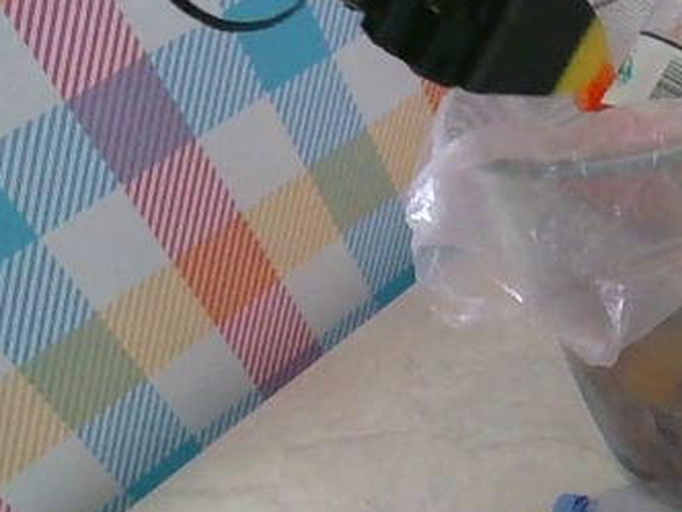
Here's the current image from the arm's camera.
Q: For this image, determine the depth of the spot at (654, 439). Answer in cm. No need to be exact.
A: 48 centimeters
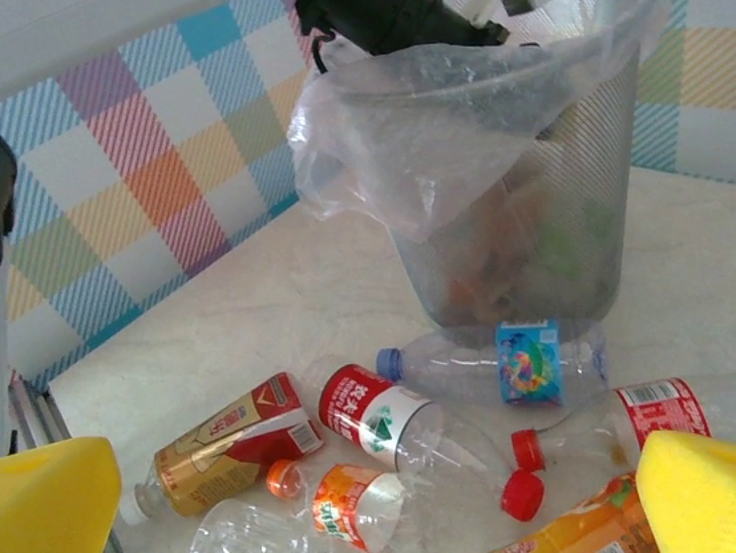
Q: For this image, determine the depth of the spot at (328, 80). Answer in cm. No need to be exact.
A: 35 centimeters
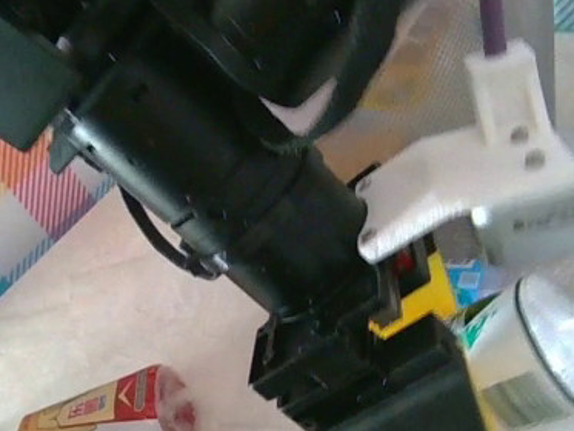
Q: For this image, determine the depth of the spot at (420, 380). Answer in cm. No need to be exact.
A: 21 centimeters
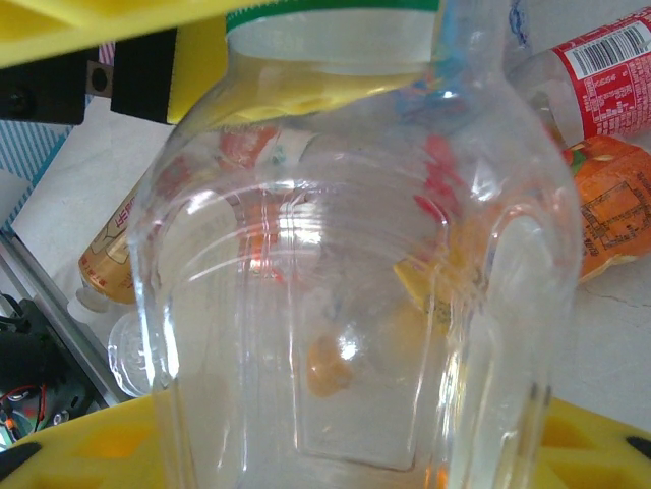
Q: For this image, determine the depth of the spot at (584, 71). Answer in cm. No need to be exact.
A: 20 centimeters
